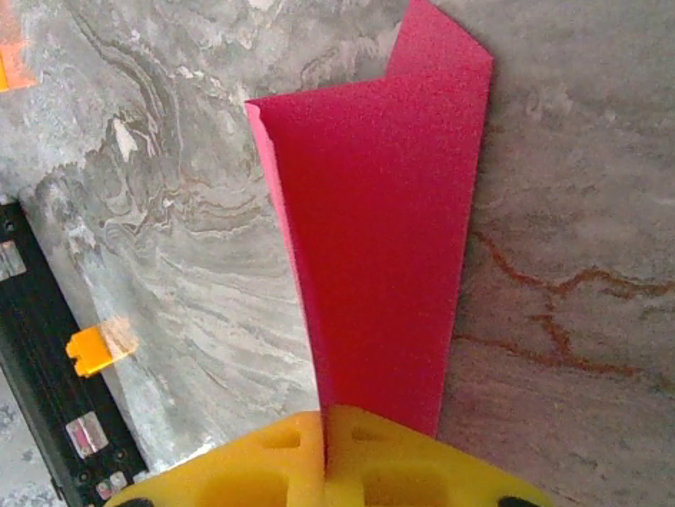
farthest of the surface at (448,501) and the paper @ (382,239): the paper @ (382,239)
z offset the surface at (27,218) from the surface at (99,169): 0.230 metres
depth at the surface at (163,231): 0.234 metres
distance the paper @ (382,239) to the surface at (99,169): 0.222 metres
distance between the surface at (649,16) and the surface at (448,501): 0.065 metres
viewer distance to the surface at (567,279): 0.094 metres
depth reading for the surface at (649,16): 0.069 metres
